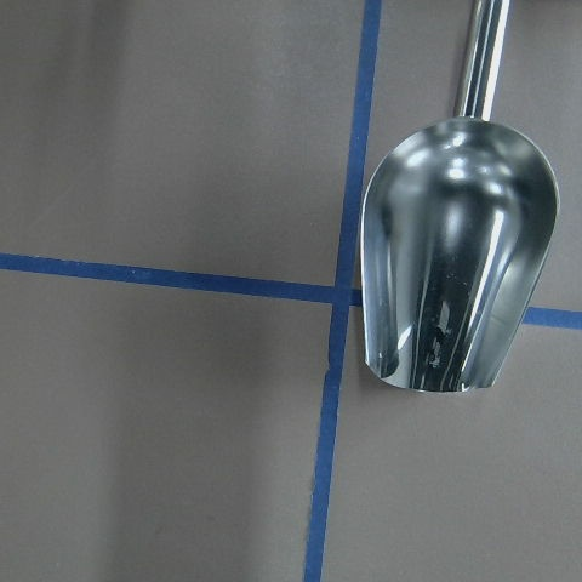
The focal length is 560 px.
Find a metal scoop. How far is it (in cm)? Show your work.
Location: (456, 261)
Endpoints: (375, 172), (555, 221)
Size in the image = sqrt((555 - 375)**2 + (221 - 172)**2) = 187 px
Real size ~ 9.4 cm
Distance = focal length * real size / size in the image = 560 * 9.4 / 187 = 28.1 cm
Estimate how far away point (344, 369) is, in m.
0.331
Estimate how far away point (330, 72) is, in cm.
33.9
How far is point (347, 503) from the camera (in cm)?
32.7
